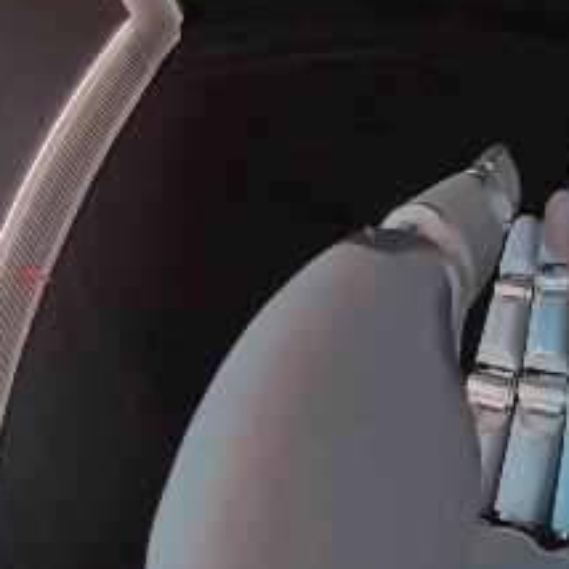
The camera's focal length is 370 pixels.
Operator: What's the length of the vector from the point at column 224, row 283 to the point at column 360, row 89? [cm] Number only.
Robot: 46.7
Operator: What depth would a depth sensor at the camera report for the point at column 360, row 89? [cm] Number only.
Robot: 79.4
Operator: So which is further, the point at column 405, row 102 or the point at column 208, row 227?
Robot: point at column 208, row 227
